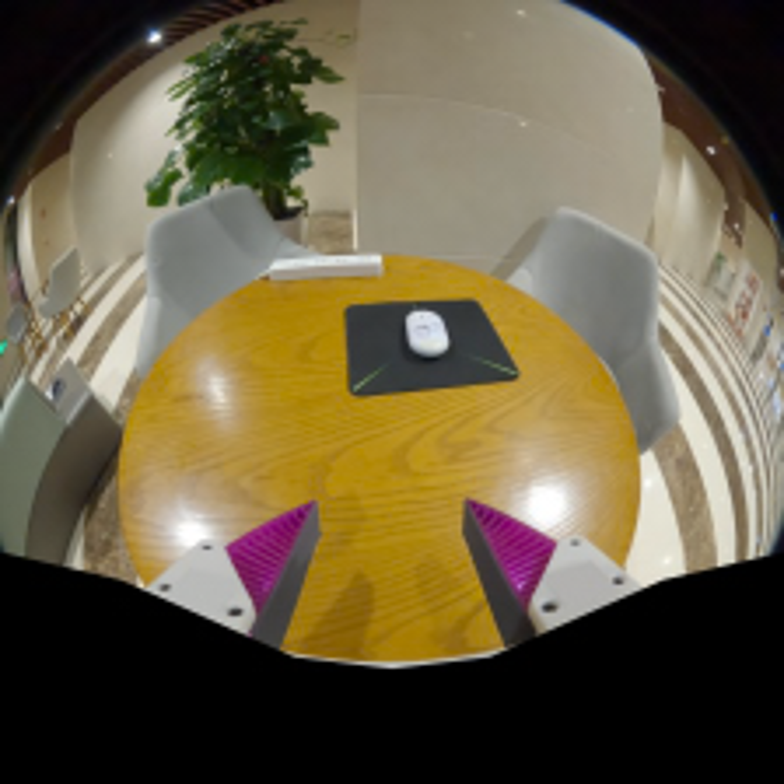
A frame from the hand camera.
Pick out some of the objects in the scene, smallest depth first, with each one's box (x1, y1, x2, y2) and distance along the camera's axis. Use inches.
- white computer mouse: [406, 312, 448, 357], 17.5 in
- black mouse pad: [346, 301, 518, 396], 18.4 in
- white power strip: [266, 256, 382, 280], 22.7 in
- gray chair: [508, 206, 679, 452], 34.5 in
- gray chair: [136, 186, 315, 378], 35.1 in

